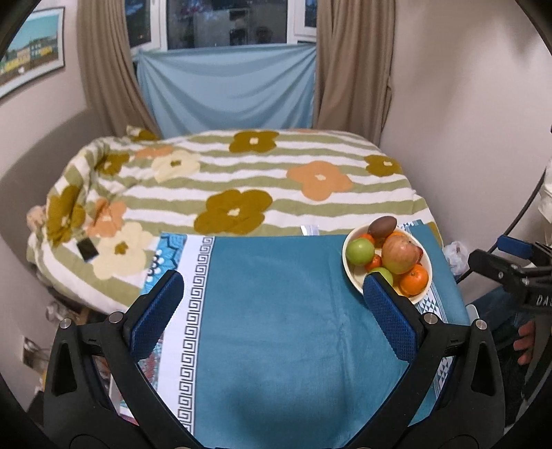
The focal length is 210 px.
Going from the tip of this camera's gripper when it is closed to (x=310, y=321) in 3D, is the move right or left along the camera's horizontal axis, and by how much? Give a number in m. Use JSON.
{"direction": "right", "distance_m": 0.059}

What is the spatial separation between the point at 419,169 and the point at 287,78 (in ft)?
3.460

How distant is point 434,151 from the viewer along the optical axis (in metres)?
0.848

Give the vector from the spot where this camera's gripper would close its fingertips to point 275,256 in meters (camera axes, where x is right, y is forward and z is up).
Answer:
(0.002, 0.279, -0.052)

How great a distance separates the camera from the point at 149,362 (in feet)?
0.763

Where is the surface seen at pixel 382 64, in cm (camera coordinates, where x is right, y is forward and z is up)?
(73.0, 104.4, 99.9)

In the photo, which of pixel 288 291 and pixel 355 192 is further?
pixel 355 192

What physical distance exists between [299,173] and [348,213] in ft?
0.962

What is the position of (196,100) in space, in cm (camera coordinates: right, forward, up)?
(-56.4, 131.7, 80.3)

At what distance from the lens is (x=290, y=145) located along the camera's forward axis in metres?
1.107

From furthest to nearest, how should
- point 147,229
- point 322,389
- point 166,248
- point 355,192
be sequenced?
point 355,192 → point 147,229 → point 166,248 → point 322,389

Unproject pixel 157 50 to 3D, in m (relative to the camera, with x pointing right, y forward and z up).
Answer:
(-0.828, 1.002, 1.134)

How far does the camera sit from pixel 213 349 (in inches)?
10.59

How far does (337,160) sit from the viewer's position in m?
1.023

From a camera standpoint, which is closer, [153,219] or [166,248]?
[166,248]

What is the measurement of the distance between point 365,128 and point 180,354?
166.2 cm

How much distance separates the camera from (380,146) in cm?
138.9

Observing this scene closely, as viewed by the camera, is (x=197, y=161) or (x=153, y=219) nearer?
(x=153, y=219)

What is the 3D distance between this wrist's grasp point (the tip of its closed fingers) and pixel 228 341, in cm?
23.6

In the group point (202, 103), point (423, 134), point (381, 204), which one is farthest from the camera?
point (202, 103)

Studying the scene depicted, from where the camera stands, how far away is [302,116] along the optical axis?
1498mm

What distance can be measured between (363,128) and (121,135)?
1.909m

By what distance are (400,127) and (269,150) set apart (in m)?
0.865

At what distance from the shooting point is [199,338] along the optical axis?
279mm

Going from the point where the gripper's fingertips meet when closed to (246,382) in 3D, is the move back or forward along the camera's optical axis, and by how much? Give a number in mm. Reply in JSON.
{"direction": "forward", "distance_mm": 101}

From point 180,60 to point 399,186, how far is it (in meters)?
1.557

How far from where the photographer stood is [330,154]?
105.9cm
